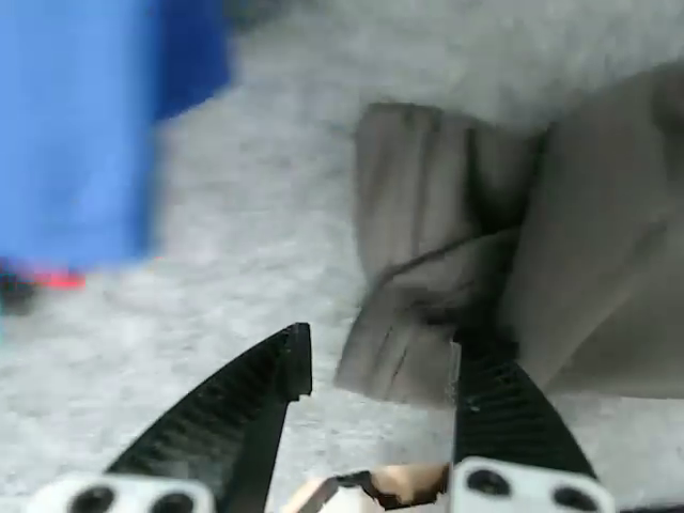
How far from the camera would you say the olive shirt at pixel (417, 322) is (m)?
The olive shirt at pixel (417, 322) appears at a camera distance of 0.16 meters.
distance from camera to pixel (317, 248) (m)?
The depth of pixel (317, 248) is 0.15 meters.
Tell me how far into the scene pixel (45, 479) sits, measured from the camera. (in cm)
The z-distance from the camera to pixel (45, 479) is 21 centimeters.
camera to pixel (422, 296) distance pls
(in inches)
The distance between the lens and pixel (422, 296) is 6 inches.
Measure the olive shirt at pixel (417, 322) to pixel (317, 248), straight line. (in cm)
Going straight from the olive shirt at pixel (417, 322) to pixel (317, 248) covers 4 centimeters.
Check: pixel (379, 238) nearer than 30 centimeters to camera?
Yes
